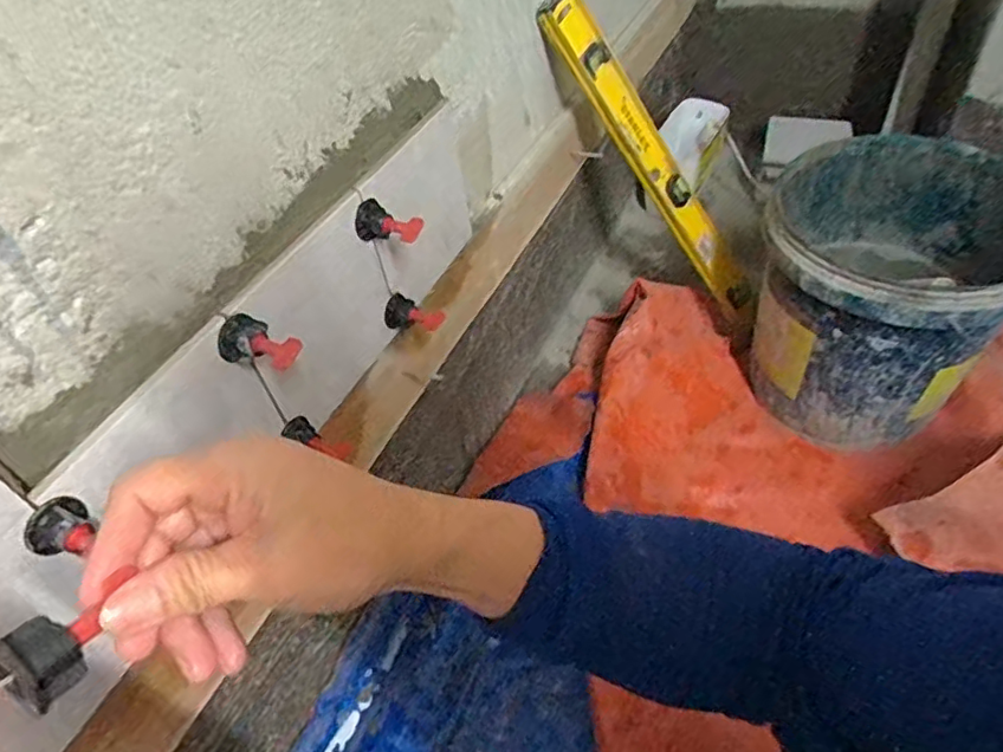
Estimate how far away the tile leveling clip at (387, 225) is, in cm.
51.9
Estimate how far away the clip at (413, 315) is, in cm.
59.2
